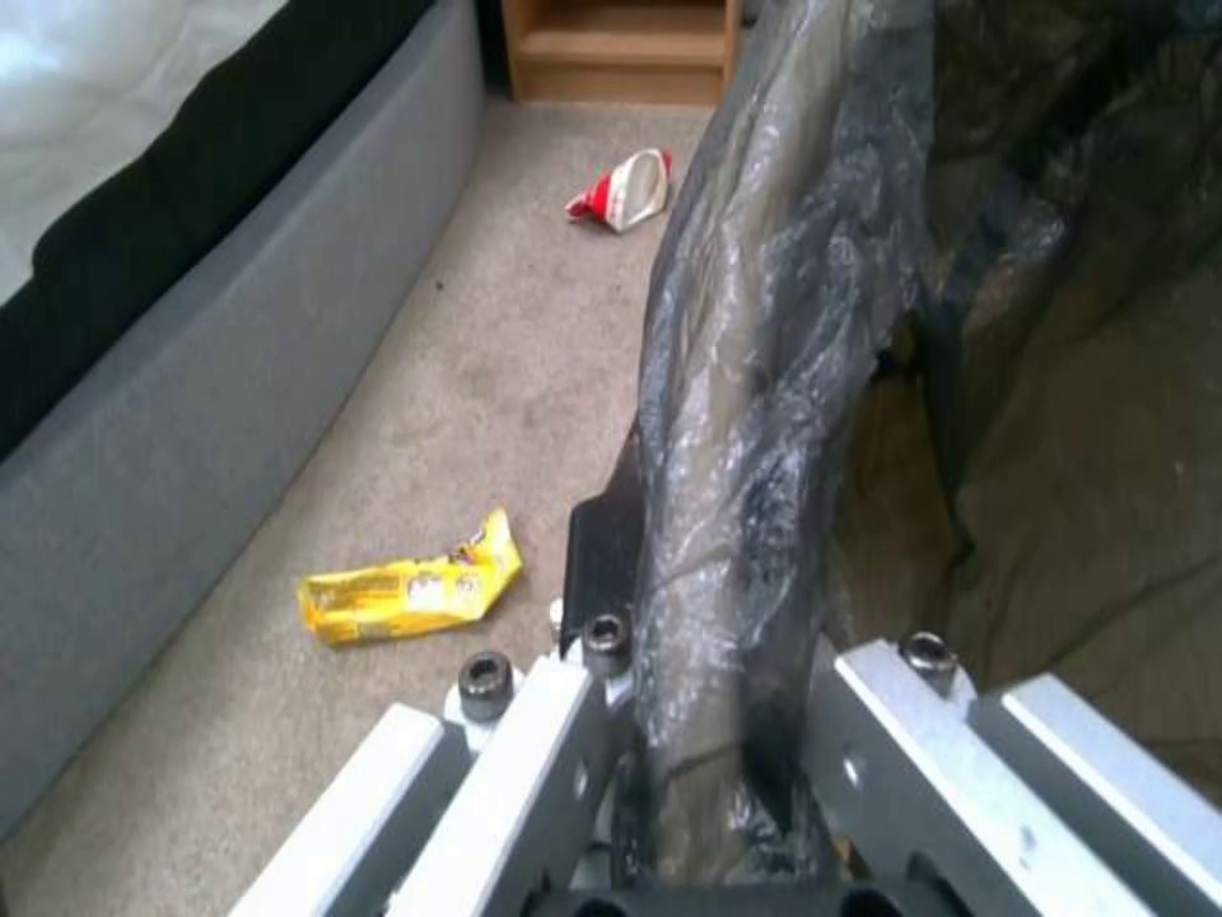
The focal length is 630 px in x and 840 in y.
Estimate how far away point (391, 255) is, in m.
0.804
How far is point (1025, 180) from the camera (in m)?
0.174
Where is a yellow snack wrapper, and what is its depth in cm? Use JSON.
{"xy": [410, 590], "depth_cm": 56.8}
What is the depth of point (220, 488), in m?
0.587
